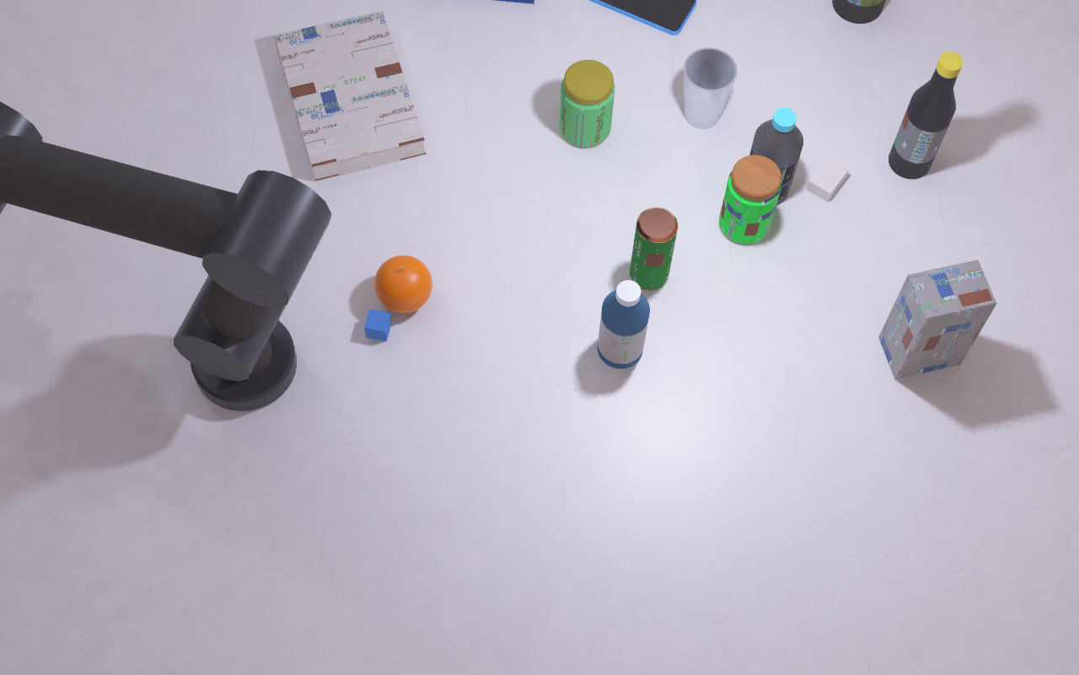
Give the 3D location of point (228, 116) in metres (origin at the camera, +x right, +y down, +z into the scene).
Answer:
(-0.441, -0.312, 2.206)

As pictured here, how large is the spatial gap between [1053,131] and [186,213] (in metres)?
1.253

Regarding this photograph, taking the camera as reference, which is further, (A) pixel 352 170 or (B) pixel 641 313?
(A) pixel 352 170

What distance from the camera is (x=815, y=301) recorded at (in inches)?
82.26

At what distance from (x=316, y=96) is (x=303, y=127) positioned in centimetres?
5.5

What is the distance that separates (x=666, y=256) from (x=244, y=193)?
59.8 cm

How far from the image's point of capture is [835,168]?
216.1cm

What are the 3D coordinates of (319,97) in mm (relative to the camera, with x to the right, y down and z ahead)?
(-308, -336, 2181)

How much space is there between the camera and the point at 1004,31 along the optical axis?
230.3 cm

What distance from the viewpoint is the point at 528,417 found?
2.004 m

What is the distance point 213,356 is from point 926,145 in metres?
0.986

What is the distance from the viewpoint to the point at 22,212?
212.8 centimetres

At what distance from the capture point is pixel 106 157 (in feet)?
7.122

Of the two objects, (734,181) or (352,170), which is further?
(352,170)

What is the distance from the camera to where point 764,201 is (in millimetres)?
2034

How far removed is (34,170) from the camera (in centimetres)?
172.6

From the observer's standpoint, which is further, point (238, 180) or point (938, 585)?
point (238, 180)
